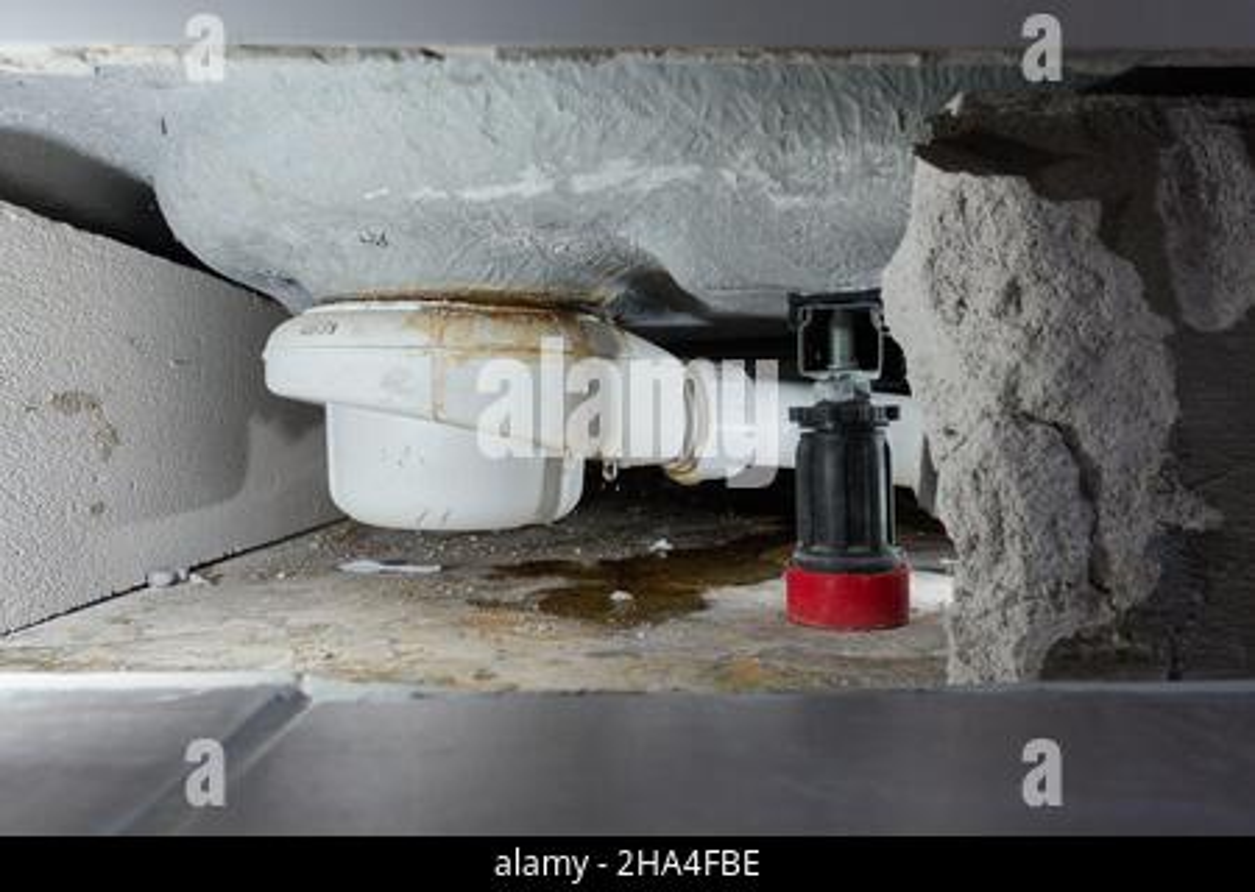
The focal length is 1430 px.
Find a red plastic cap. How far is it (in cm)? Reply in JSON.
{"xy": [849, 600], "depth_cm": 50.4}
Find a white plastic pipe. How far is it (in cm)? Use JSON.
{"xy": [522, 408], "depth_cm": 47.1}
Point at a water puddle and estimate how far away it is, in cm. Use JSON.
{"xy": [651, 581], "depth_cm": 61.2}
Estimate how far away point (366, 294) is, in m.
0.474
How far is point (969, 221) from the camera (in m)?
0.375
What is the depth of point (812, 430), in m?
0.511
